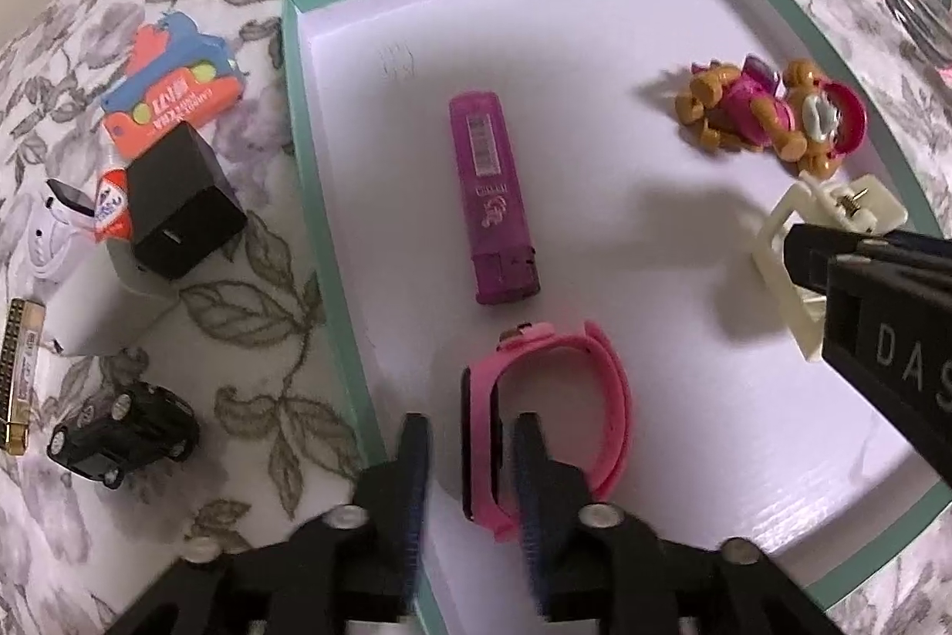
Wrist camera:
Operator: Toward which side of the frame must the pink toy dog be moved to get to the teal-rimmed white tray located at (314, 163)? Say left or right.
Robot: left
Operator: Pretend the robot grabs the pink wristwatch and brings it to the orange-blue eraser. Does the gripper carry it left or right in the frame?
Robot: left
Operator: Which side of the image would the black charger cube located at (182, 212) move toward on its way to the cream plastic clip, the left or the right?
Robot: right
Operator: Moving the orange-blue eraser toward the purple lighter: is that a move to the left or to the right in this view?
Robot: right
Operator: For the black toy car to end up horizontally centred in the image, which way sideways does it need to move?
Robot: right
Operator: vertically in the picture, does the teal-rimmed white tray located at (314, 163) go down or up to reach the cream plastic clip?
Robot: down
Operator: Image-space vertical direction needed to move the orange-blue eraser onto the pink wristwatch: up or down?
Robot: down
